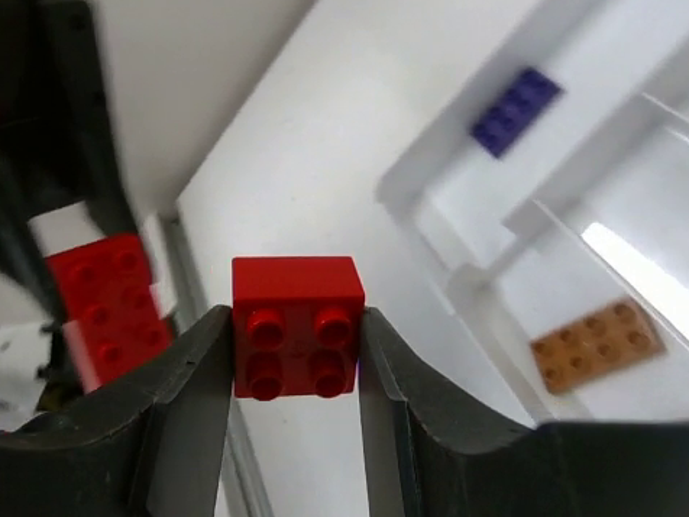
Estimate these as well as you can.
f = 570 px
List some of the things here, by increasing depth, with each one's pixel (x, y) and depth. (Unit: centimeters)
1. brown toy brick: [621, 335], 29.8 cm
2. dark blue toy brick: [531, 91], 39.5 cm

